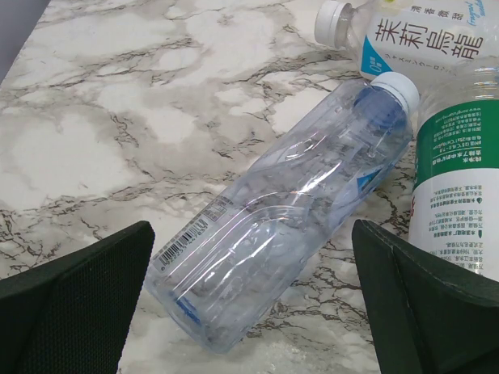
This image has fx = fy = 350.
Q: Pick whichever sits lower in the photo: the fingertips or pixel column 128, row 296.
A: Pixel column 128, row 296
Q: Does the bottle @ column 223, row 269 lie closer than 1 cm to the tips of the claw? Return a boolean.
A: False
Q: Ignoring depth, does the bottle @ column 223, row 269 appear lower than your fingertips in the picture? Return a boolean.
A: True
